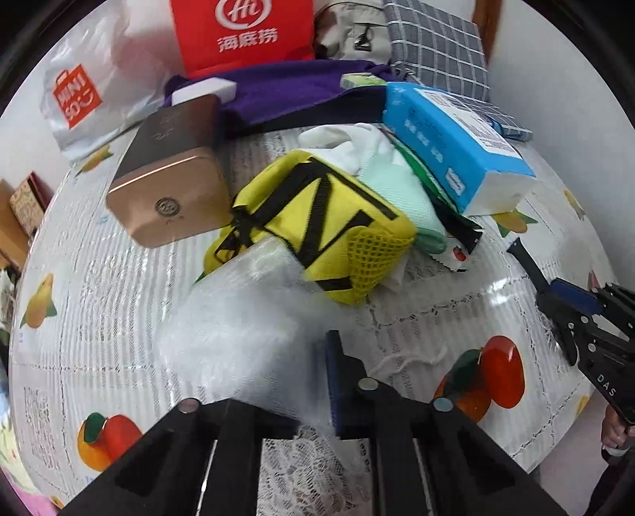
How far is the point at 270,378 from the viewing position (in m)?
0.082

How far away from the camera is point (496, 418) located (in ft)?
0.331

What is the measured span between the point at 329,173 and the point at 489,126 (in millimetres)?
186

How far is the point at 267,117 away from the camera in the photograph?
0.201 metres

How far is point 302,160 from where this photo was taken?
154mm

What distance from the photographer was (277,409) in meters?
0.076

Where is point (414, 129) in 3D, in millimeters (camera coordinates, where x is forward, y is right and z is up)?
(187, 96, 139)

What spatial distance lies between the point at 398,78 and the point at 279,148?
0.884 ft

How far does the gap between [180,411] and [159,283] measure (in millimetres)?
108

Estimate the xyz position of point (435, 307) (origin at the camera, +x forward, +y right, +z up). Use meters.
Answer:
(0.136, 0.075, -0.019)

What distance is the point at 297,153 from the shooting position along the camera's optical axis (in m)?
0.152

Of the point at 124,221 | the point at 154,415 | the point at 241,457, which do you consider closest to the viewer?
the point at 241,457

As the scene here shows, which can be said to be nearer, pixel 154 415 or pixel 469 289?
pixel 154 415

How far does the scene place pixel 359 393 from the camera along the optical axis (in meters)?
0.074

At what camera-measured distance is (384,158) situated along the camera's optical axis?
0.515 feet

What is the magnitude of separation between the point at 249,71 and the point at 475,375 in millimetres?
476

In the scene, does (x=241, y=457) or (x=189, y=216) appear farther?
(x=189, y=216)

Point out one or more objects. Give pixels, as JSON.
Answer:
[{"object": "black strap", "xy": [528, 261]}, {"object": "translucent crinkled plastic sheet", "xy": [237, 317]}]
